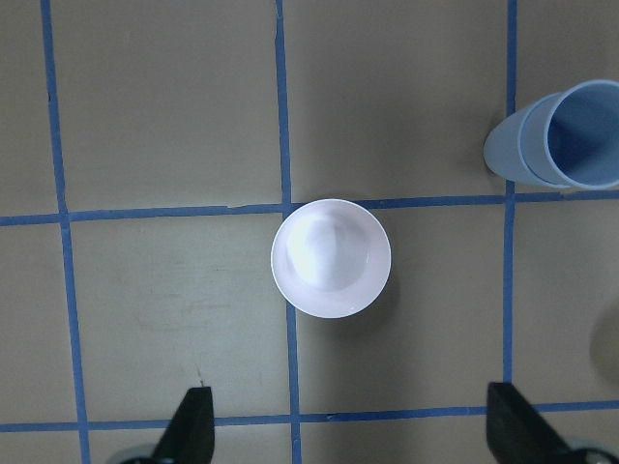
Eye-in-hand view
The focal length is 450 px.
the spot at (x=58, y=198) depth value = 19.0 inches
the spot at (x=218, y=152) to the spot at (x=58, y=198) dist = 7.1 inches
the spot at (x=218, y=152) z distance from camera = 18.8 inches
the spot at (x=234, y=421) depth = 20.0 inches
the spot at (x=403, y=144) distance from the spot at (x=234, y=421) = 14.2 inches
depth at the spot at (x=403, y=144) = 18.8 inches
